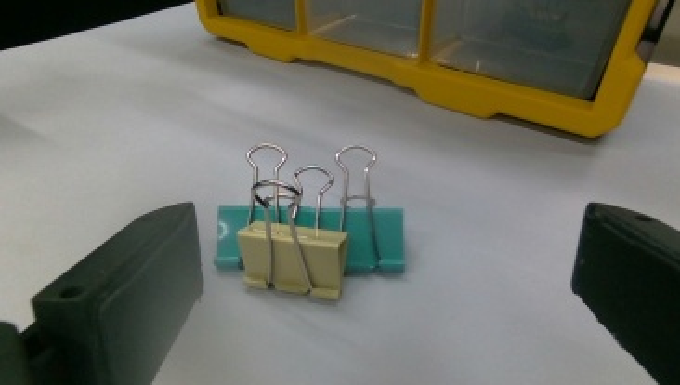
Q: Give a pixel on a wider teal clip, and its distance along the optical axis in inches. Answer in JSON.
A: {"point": [378, 238], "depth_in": 7}
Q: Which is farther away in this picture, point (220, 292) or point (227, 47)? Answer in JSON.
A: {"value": "point (227, 47)"}
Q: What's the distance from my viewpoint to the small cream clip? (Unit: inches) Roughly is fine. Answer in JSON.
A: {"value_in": 6}
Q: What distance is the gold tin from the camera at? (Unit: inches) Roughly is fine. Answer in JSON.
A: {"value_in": null}
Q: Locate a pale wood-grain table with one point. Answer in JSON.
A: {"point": null}
